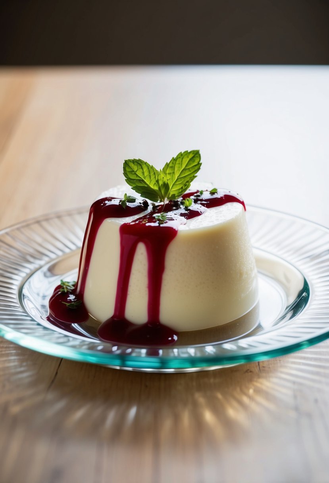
The real width of the panna cotta at column 161, row 259 is roughly 69 millimetres.
The estimated length of the cream colored custard at column 187, row 274 is 73 millimetres.
The longest side of the green herb garnish at column 164, row 176 is approximately 31 millimetres.
